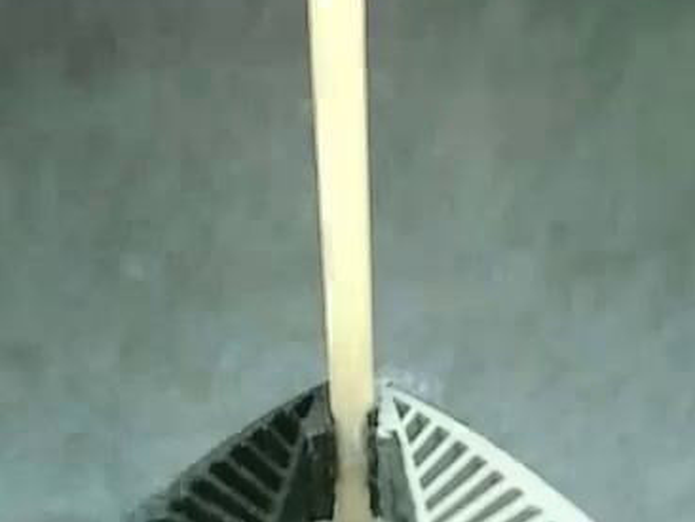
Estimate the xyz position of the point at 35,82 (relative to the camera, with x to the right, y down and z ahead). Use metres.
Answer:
(-0.112, -0.064, 0.318)

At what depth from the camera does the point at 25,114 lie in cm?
31.7

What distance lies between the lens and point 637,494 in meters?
0.240

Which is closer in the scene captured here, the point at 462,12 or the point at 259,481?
the point at 259,481

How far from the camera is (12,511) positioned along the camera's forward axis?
0.977 feet

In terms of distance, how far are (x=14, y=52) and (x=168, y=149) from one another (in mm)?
74

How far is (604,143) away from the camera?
25.6 centimetres

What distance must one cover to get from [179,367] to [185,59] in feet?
0.346

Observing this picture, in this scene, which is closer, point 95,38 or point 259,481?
point 259,481

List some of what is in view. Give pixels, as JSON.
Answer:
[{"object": "single chopstick", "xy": [333, 167]}]

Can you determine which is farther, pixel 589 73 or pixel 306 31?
pixel 306 31

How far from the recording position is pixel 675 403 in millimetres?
241

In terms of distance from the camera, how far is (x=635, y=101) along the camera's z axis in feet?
0.834

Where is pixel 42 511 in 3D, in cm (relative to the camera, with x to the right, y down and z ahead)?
(-10.3, 8.5, 29.4)

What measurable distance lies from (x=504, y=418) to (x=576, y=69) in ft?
0.355

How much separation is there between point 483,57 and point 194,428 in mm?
151

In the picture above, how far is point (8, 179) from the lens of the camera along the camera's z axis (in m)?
0.316

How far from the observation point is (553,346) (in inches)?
9.94
